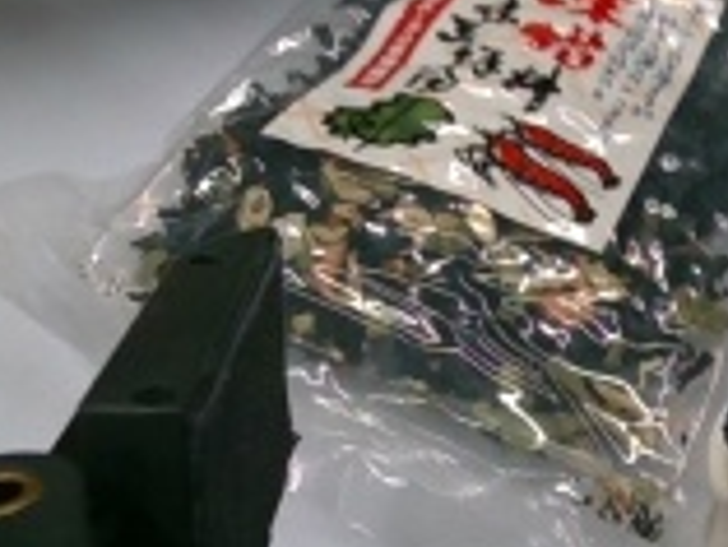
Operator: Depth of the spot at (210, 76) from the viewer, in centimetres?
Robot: 34.8 cm
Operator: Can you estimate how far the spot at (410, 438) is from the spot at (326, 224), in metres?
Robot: 0.059 m
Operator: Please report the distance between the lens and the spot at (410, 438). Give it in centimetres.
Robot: 23.9 cm
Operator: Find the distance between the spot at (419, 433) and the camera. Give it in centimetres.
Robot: 23.8 cm
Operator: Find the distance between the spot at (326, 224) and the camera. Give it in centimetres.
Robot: 26.1 cm
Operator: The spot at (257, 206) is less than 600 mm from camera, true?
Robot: Yes
